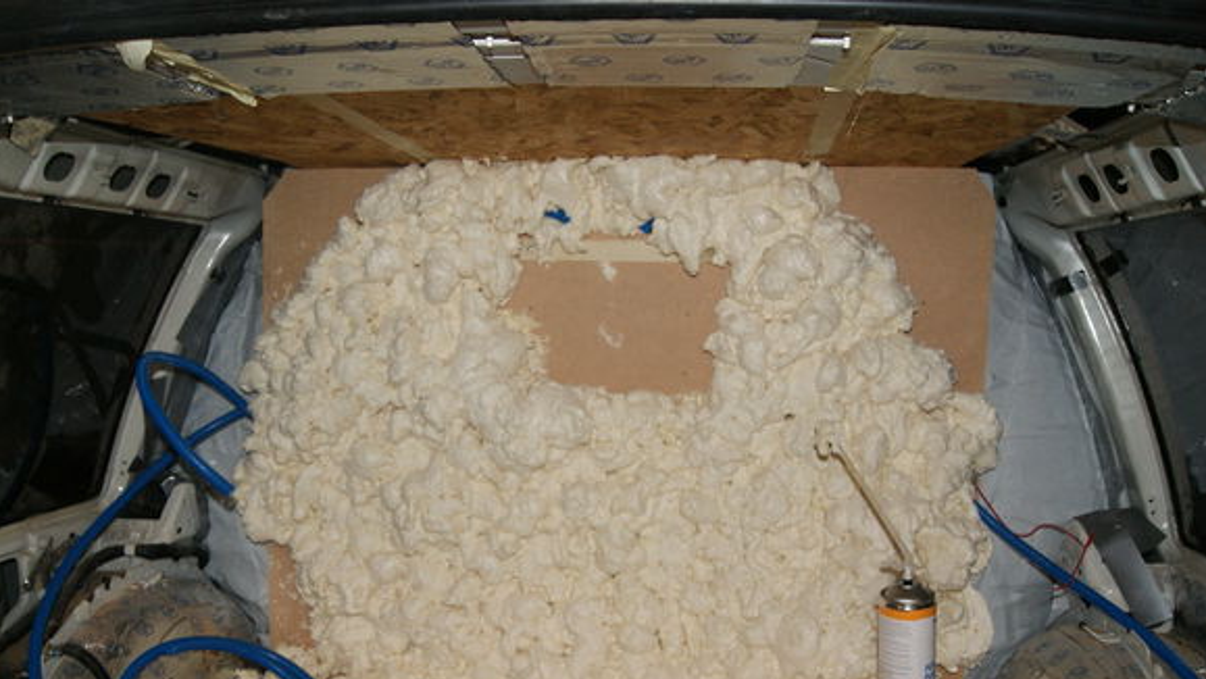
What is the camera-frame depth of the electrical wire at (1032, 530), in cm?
133.0
